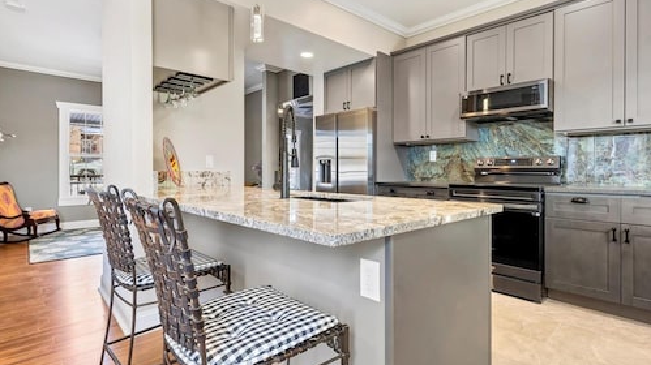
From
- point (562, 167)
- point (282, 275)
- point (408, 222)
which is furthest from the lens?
point (562, 167)

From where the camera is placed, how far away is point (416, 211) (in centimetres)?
137

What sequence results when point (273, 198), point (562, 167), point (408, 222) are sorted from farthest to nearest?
1. point (562, 167)
2. point (273, 198)
3. point (408, 222)

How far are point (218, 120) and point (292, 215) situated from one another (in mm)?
2440

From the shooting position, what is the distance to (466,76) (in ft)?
12.2

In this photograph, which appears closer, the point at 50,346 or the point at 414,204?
the point at 414,204

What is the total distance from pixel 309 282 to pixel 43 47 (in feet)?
19.0

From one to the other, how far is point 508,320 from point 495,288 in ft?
2.08

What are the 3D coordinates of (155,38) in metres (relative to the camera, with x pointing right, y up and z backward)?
(-1.12, 0.95, -2.48)

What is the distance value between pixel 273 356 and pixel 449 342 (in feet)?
2.33

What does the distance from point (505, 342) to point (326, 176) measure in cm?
280

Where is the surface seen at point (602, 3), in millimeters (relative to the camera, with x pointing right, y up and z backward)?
(2154, 1394, -2858)

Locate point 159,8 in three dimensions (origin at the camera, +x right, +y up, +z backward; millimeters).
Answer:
(-1114, 1173, -2526)

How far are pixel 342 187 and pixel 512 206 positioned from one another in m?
1.93

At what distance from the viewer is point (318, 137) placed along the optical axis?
478 centimetres

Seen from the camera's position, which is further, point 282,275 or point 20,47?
point 20,47

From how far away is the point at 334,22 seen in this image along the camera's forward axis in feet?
11.9

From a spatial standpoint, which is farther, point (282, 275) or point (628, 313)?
point (628, 313)

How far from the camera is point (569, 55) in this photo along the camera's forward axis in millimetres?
3039

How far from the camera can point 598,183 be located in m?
3.12

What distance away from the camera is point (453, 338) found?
4.61 ft

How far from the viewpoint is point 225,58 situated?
2.75 m

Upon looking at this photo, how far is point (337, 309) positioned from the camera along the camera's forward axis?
4.42 ft
